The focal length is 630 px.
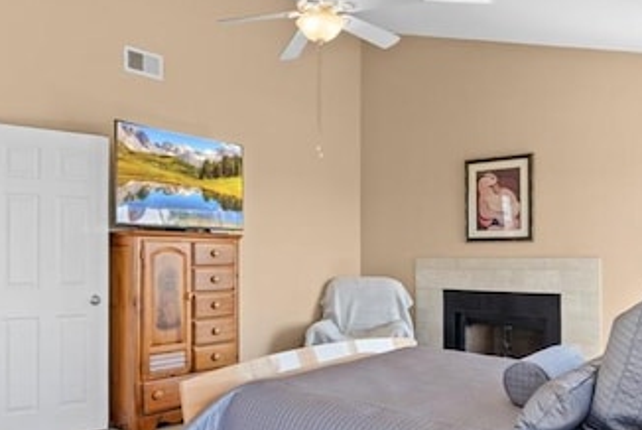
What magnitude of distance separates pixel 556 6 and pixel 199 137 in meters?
2.67

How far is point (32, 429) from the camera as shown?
12.2ft

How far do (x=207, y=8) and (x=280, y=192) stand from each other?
5.51 feet

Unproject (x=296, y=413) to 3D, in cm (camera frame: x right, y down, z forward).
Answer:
(-9, 71, 221)

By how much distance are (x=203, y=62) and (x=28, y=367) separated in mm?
2723

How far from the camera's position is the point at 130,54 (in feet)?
15.0

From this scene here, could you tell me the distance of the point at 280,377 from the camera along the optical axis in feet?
8.69

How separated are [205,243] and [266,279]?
1.20m

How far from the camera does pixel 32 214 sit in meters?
3.82

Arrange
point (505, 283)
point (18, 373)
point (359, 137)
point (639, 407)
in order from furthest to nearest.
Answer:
point (359, 137) > point (505, 283) > point (18, 373) > point (639, 407)

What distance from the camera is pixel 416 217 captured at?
605 cm

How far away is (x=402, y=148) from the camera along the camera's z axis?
6177 mm

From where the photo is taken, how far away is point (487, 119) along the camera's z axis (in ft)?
18.5

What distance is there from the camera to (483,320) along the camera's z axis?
5626 millimetres

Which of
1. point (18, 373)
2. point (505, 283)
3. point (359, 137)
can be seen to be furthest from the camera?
point (359, 137)

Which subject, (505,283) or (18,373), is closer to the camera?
(18,373)

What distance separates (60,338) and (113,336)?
0.39 m

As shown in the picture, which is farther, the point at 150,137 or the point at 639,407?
the point at 150,137

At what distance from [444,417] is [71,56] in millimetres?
3478

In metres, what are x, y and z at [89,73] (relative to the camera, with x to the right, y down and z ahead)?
(-1.63, -0.99, 4.32)

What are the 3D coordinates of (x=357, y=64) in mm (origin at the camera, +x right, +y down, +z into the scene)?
(355, -1542, 6548)

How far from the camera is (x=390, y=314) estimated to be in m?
5.59

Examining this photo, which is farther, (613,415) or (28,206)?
(28,206)
